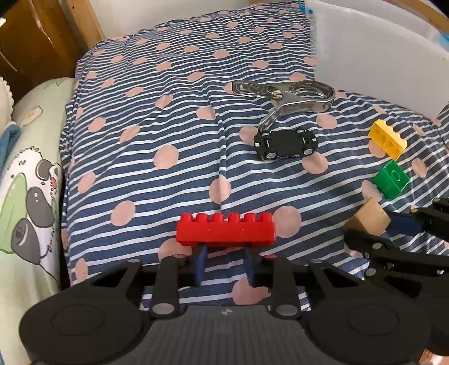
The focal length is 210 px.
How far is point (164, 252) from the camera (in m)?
0.16
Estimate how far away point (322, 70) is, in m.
0.22
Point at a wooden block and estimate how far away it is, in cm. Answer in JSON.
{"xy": [371, 219], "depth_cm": 13.4}
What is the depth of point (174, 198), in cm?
18.0
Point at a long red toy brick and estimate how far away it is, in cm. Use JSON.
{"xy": [215, 232], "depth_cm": 13.8}
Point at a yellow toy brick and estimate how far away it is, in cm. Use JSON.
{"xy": [382, 133], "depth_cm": 17.7}
